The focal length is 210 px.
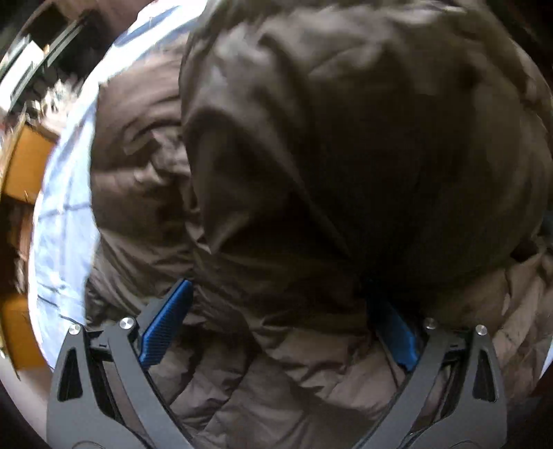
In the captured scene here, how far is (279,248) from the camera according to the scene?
0.274 feet

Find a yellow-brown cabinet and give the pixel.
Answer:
(24,165)

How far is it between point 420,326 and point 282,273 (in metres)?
0.064

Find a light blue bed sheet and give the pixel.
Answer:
[62,214]

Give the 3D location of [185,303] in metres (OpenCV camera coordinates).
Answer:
(-0.049, 0.044, 0.101)

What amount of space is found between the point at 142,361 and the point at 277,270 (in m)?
0.067

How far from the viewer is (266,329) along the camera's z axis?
0.091 metres

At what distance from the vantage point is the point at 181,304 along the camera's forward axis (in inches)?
3.79

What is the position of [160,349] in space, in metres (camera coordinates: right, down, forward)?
(-0.051, 0.056, 0.071)

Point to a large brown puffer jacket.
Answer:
(311, 155)

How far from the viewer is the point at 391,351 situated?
0.232 feet

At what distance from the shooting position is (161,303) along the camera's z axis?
8.4 cm

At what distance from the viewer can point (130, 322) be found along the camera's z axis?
2.55 inches

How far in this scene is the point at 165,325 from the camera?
7.9cm

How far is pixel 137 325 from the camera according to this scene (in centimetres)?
6.5
